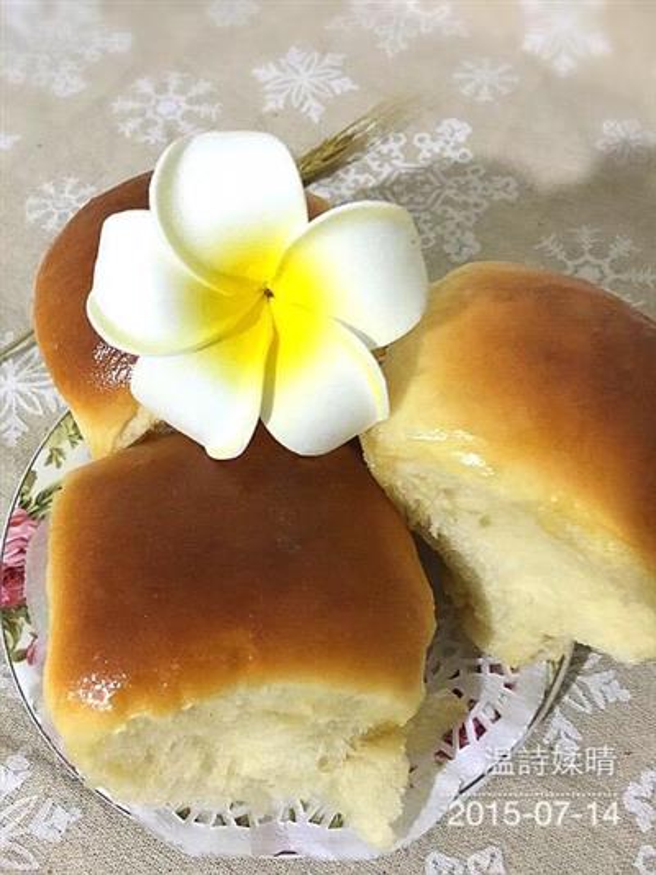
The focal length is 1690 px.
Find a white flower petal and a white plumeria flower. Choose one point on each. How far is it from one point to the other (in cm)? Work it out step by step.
White flower petal: pixel (153, 293), depth: about 36.5 cm
White plumeria flower: pixel (255, 299), depth: about 37.2 cm
Gap in the image plane: about 2.2 cm
Depth gap = 37.2 - 36.5 = 0.7 cm
Total distance = sqrt(gap in the image plane^2 + depth gap^2) = sqrt(2.2^2 + 0.7^2) = 2.3 cm
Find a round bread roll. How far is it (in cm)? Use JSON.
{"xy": [235, 631], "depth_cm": 35.5}
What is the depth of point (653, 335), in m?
0.381
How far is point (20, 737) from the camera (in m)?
0.426
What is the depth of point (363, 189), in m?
0.549
